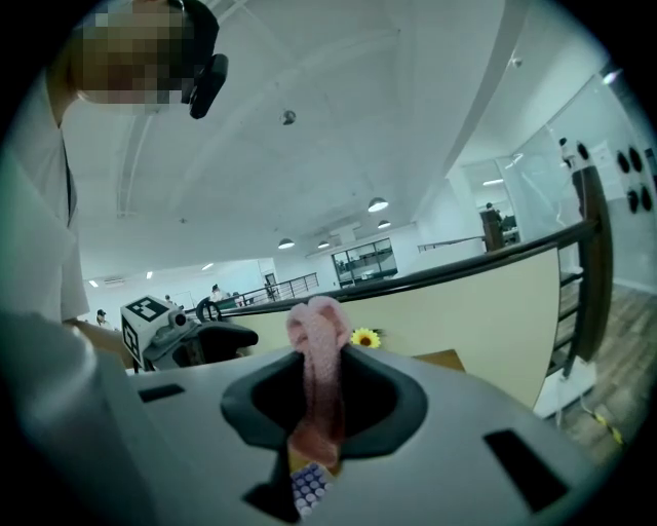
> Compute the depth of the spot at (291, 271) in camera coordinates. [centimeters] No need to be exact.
679cm
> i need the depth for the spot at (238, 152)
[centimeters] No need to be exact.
218cm
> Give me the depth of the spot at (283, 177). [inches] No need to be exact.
124in
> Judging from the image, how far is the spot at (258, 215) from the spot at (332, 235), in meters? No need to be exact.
3.20m
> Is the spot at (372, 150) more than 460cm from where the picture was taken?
nope
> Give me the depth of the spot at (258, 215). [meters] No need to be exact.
4.29m
